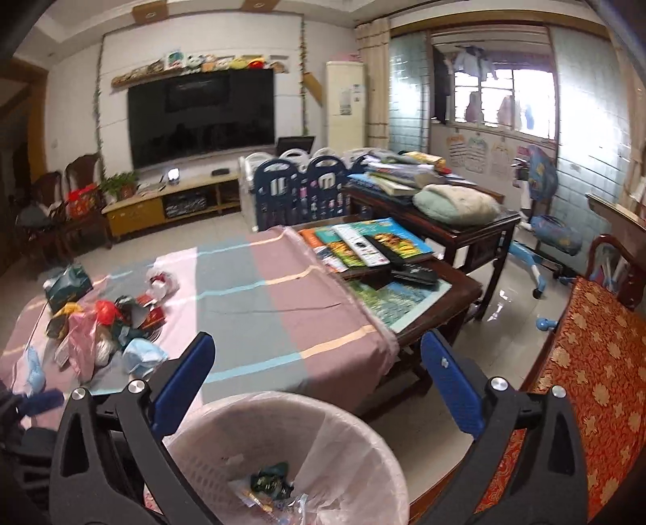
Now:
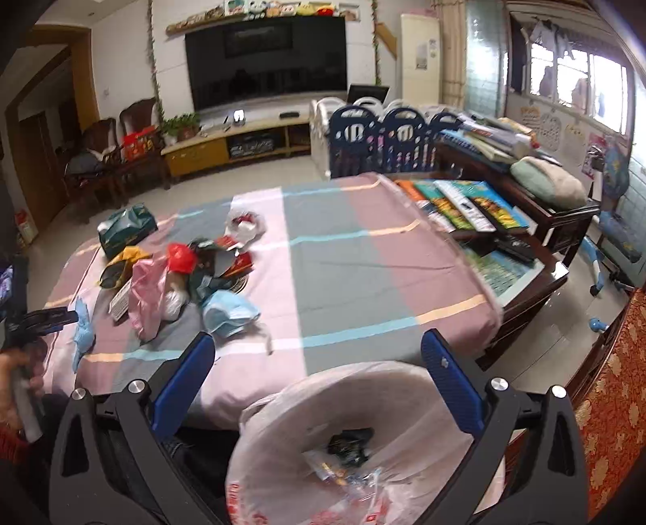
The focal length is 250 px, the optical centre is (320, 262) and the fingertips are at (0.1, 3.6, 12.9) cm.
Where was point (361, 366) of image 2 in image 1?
[243, 396]
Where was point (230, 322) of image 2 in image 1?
[143, 364]
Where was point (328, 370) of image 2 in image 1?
[217, 401]
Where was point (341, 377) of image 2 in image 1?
[227, 406]
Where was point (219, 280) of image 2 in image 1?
[137, 331]
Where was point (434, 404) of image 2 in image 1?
[320, 429]
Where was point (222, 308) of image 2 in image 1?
[136, 352]
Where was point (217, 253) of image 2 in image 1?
[133, 308]
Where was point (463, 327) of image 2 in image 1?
[349, 357]
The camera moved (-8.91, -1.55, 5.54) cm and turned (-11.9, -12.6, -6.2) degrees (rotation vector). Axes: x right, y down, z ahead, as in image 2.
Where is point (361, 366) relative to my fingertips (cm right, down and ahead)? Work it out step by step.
Match in image 1: (243, 396)
Lens distortion: too large to triangulate
Depth ≈ 25.3 cm
Right of the camera ≈ 4.5 cm
Down from the camera ≈ 11.4 cm
From the fingertips = (right, down, depth) − fingertips = (4.5, 11.4, 25.3) − (0.1, 3.6, 12.9) = (4.4, 7.8, 12.4) cm
Is that point where the fingertips would close? no
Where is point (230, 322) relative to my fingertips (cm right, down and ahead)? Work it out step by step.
Match in image 1: (143, 364)
Lens distortion: too large to triangulate
Depth ≈ 29.0 cm
Right of the camera ≈ -11.2 cm
Down from the camera ≈ 7.5 cm
From the fingertips = (right, down, depth) − fingertips = (-11.2, 7.5, 29.0) − (0.1, 3.6, 12.9) = (-11.3, 3.9, 16.1) cm
Is that point where the fingertips would close? no
